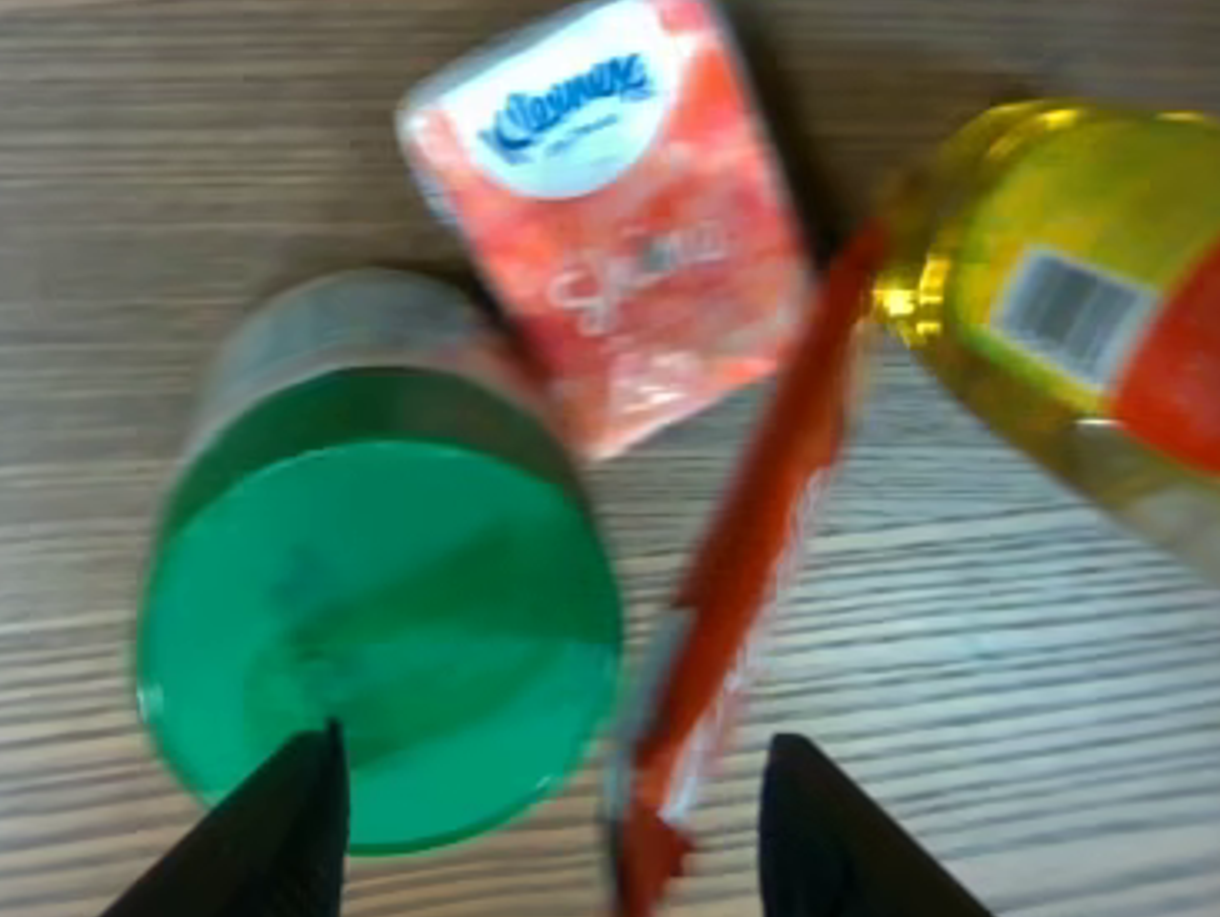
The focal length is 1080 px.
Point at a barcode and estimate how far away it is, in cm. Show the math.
Location: (1071, 311)
Edge pixels: (1050, 363), (1091, 268)
Apparent size = sqrt((1091 - 1050)^2 + (363 - 268)^2) = 103 px
Actual size ≈ 1.6 cm
Depth = focal length * actual size / apparent size = 1080 * 1.6 / 103 = 16.8 cm
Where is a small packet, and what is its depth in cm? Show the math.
Location: (581, 135)
Edge pixels: (533, 24), (718, 393)
Apparent size = sqrt((718 - 533)^2 + (393 - 24)^2) = 413 px
Actual size ≈ 7.4 cm
Depth = focal length * actual size / apparent size = 1080 * 7.4 / 413 = 19.4 cm
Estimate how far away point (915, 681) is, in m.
0.27
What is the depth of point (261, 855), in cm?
7.0
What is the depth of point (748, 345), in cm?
20.0
